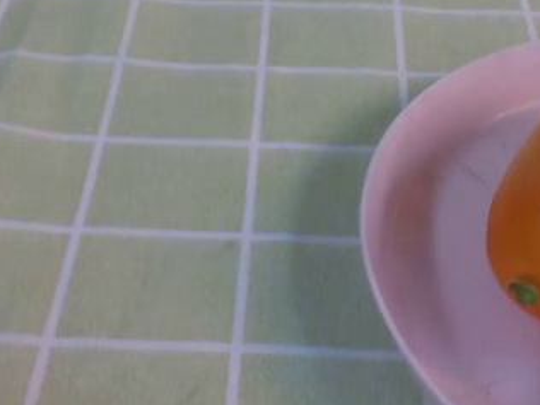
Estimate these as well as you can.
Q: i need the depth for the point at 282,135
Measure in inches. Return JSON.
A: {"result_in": 13}
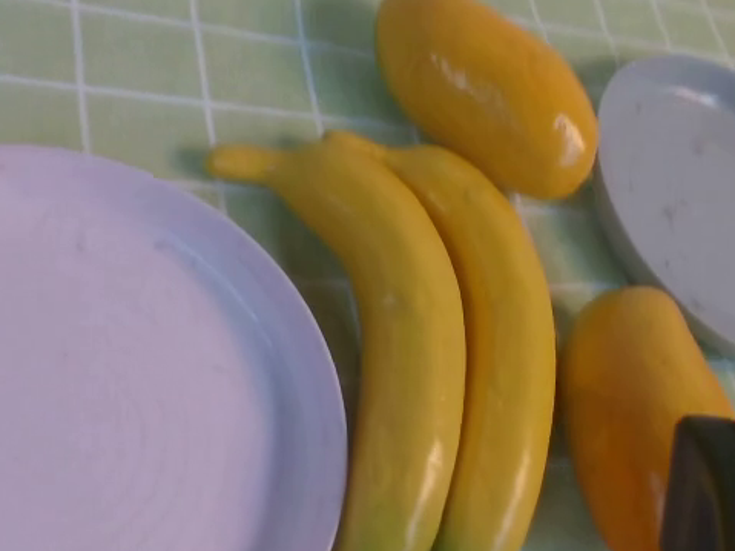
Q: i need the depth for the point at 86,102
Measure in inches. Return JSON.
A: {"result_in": 14}
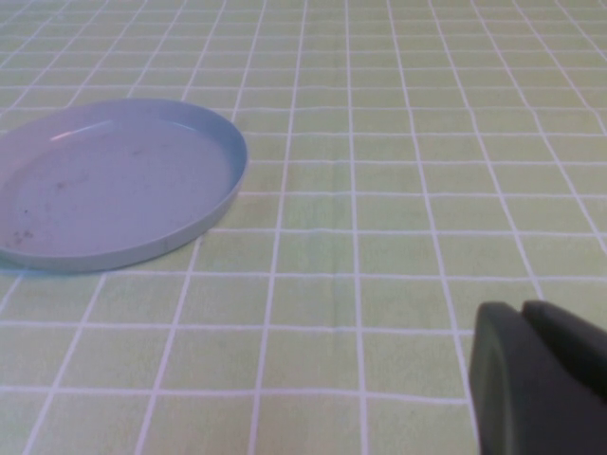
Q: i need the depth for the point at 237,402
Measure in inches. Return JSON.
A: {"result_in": 11}
